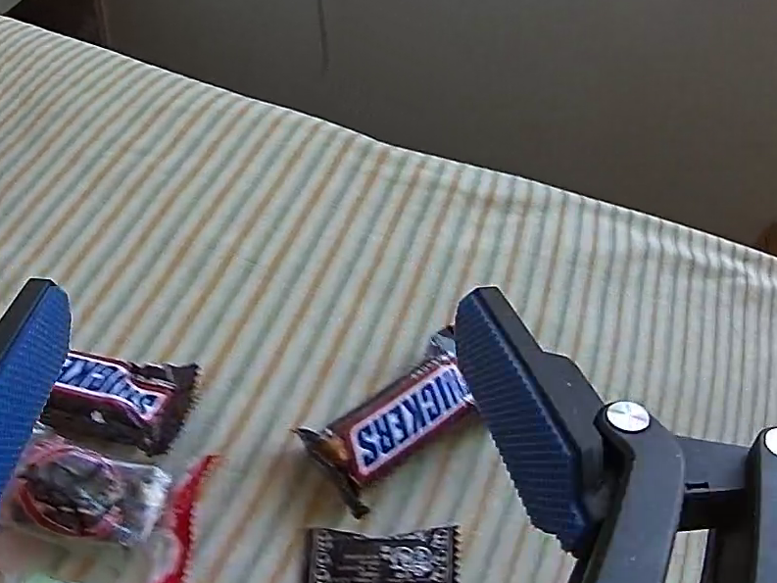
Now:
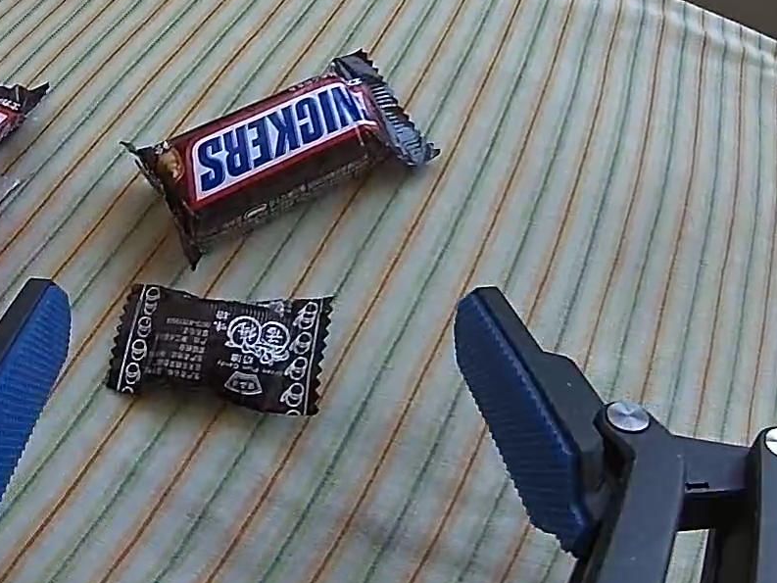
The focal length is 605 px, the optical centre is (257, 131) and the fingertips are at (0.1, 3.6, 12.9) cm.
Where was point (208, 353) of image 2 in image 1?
[380, 575]
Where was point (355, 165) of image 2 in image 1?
[458, 426]
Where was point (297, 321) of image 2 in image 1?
[434, 544]
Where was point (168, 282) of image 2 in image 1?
[333, 525]
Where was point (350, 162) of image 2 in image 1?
[456, 425]
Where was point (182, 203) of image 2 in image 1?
[350, 476]
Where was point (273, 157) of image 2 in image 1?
[411, 435]
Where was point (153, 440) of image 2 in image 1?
out of view
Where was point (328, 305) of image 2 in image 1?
[455, 530]
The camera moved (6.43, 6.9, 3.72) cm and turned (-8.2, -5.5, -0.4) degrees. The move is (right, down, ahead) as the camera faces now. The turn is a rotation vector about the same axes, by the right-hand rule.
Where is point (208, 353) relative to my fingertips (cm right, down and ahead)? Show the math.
In image 1: (380, 575)
Lens distortion: too large to triangulate
Depth by eye ≈ 12.7 cm
Right of the camera ≈ -1.1 cm
Down from the camera ≈ 4.9 cm
Offset = (right, down, depth) - fingertips = (-1.1, 4.9, 12.7) - (0.1, 3.6, 12.9) = (-1.2, 1.3, -0.2) cm
Would the fingertips close on that exact spot? maybe
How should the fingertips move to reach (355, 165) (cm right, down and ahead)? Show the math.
In image 1: (458, 426)
Lens distortion: too large to triangulate
Depth by eye ≈ 15.5 cm
Right of the camera = (x - centre x) × depth / focal length = (355 - 257) × 15.5 / 605 = 2.5 cm
Down from the camera = (y - centre y) × depth / focal length = (165 - 131) × 15.5 / 605 = 0.9 cm
Offset = (right, down, depth) - fingertips = (2.5, 0.9, 15.5) - (0.1, 3.6, 12.9) = (2.4, -2.7, 2.6) cm
Would the fingertips close on that exact spot? no
